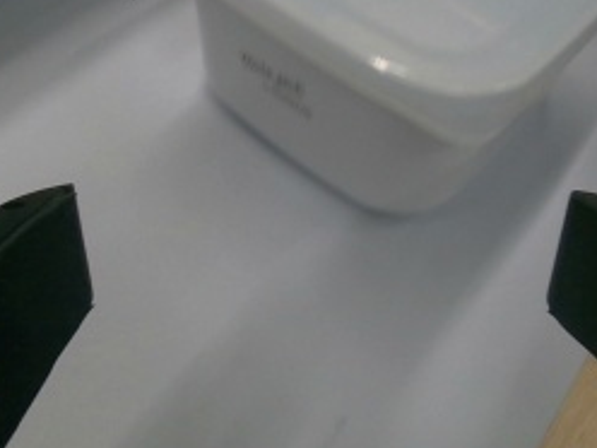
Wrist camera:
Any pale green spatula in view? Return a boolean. false
Is pixel (244, 32) nearer than 220 millimeters to the camera or not? Return a boolean. true
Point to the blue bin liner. can't see any blue bin liner
